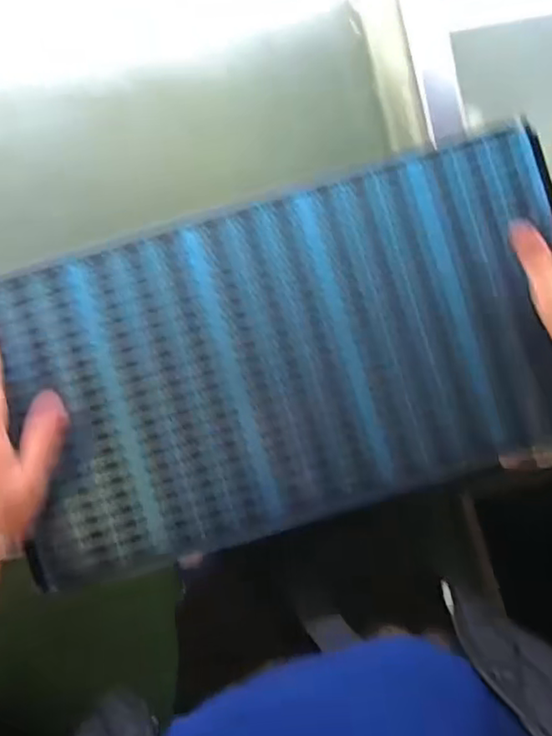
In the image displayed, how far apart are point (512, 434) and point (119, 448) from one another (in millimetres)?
318

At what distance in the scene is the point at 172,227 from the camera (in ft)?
1.645

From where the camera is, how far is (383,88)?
1.704 ft

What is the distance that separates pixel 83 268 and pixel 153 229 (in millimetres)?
63

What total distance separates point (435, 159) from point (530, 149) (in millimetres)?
80

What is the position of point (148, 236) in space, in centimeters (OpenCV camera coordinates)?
(-10.2, -10.5, 50.1)

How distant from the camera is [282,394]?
0.507 m

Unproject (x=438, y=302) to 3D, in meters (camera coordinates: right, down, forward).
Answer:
(0.130, -0.053, 0.510)

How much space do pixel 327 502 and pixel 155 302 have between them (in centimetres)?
21.2

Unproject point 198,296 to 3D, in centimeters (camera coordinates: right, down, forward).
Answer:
(-6.2, -5.7, 50.2)

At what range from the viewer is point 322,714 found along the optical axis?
0.273m

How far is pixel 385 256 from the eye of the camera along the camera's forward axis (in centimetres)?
50.8

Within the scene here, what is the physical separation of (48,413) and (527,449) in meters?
0.378

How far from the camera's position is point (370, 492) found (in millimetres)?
507

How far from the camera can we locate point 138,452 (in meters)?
0.504

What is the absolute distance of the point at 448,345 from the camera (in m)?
0.512

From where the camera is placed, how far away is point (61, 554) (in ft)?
1.643

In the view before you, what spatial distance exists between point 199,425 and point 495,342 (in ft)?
0.816
